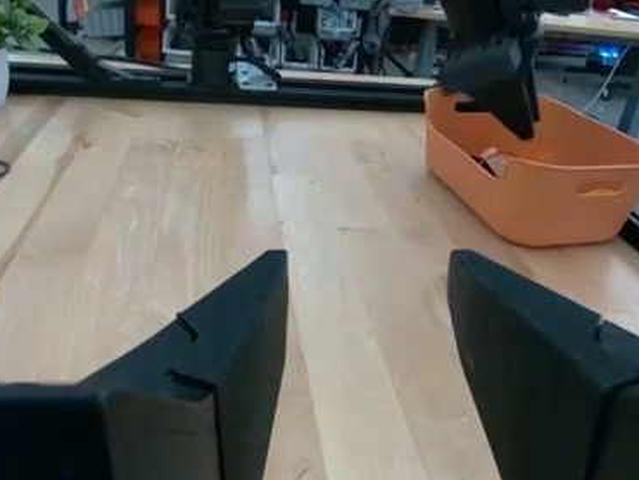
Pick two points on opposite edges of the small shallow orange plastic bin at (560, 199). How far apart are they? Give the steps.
Physical span ≈ 20.2 cm
Opposite edges: (427, 120), (627, 215)
Span in the image = sqrt((627 - 427)^2 + (215 - 120)^2) = 221 px
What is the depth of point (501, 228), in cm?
45.4
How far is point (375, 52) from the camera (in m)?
2.34
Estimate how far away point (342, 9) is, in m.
2.17
